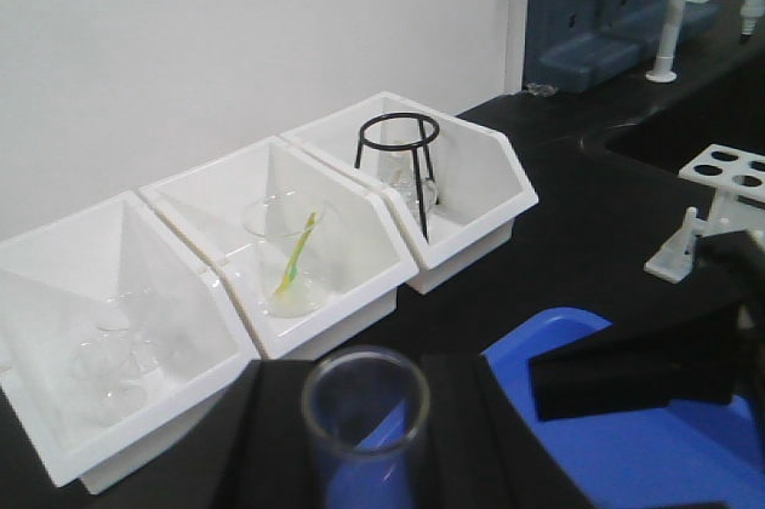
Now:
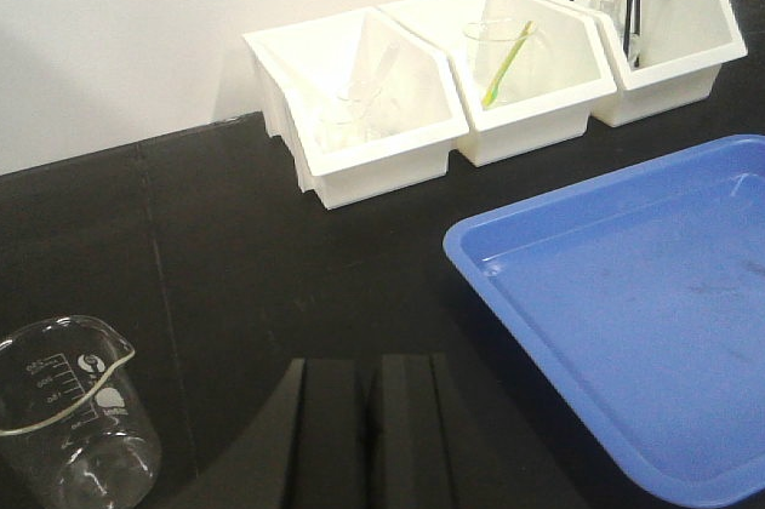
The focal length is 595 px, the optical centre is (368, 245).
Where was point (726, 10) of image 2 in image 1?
[512, 159]
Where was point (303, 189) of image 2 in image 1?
hidden
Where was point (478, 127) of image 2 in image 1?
[271, 356]
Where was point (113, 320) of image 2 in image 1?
out of view
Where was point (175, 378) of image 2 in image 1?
out of view
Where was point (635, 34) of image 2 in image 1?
[430, 180]
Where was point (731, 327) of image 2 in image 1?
out of view
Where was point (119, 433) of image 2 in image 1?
out of view
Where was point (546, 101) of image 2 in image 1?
[345, 303]
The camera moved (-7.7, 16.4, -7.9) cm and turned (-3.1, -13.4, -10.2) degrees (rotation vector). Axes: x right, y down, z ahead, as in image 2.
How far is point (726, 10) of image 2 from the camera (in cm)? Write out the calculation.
In image 1: (512, 159)
Lens distortion: small
With the camera's turn undone = (512, 159) rotated by (3.1, 13.4, 10.2) degrees = (691, 159)
Parallax in y = 159 - 10 = 149 px
Pixels from centre = 159 - 245 = -86 px
Depth = (focal length × move down - pixels from centre × move ahead) / parallax = (595 × 16.4 - (-86) × (-7.9)) / 149 = (9758 - 679.4) / 149 = 9078.6 / 149 = 60.9 cm
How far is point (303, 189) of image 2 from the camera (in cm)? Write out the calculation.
In image 1: hidden, so can't triangulate
Estimated depth ≈ 59.5 cm
